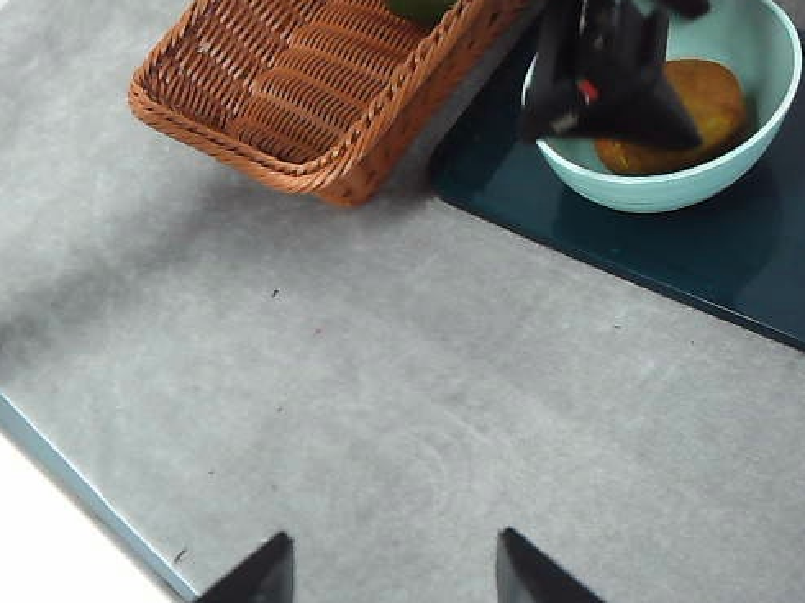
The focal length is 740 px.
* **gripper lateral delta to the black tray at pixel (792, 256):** right: 18.2 cm
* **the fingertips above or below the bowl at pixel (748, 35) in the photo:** below
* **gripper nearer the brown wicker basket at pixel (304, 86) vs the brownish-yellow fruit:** the brownish-yellow fruit
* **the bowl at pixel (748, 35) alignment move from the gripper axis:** right: 16.7 cm, up: 9.6 cm
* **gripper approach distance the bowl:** 28.0 cm
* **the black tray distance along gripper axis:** 23.1 cm
